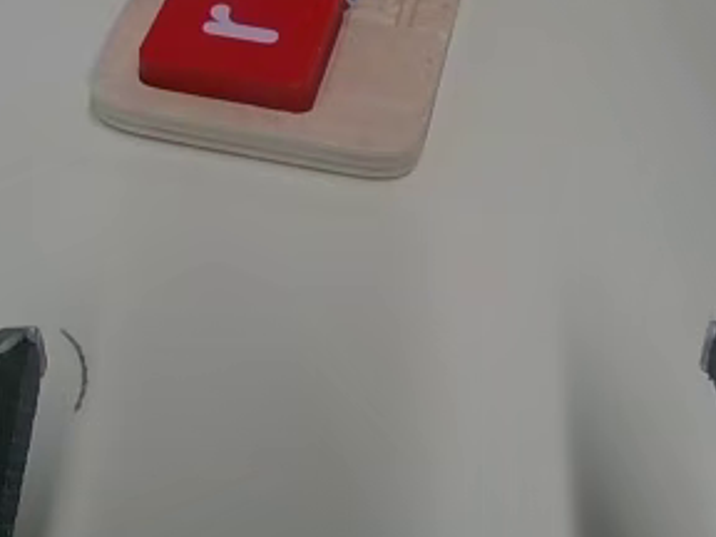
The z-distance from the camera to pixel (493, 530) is 12.8 cm.
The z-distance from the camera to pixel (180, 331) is 14.3 cm.
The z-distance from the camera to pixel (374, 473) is 13.1 cm.
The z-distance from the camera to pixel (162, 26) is 15.9 cm.
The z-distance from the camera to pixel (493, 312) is 15.1 cm.
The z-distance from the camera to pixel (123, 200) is 16.0 cm.
